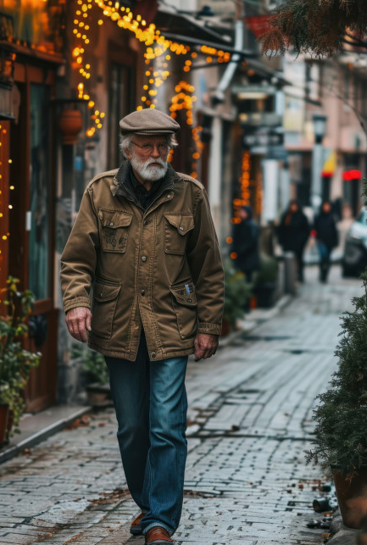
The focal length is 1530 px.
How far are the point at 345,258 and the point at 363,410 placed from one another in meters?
27.8

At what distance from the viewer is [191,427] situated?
12.0m

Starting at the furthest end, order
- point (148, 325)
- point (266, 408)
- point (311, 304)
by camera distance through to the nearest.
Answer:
1. point (311, 304)
2. point (266, 408)
3. point (148, 325)

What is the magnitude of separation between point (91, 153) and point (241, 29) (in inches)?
422

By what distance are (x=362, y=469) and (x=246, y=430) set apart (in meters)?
4.97

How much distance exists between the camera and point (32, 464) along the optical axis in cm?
1009

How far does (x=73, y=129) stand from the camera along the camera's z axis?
42.3ft

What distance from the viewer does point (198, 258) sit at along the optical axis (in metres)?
7.39

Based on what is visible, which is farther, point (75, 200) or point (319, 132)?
point (319, 132)

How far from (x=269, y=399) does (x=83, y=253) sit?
681 centimetres

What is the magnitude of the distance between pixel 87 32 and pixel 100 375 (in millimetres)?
3031

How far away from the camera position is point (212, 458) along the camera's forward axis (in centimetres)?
1033

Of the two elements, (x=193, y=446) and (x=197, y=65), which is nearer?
(x=193, y=446)

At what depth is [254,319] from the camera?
2373 centimetres

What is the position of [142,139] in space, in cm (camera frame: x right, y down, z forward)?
(-19, -63, 726)

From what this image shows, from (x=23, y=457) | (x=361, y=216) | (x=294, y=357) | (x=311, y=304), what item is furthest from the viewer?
(x=361, y=216)

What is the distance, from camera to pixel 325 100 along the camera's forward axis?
6948cm

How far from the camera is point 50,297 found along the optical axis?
12999 millimetres

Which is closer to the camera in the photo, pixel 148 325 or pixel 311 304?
pixel 148 325

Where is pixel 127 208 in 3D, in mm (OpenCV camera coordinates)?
(-266, -302, 7278)

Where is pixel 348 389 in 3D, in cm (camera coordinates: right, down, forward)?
(78, 55, 717)

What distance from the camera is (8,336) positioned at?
10465mm

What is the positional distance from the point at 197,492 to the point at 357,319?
207cm
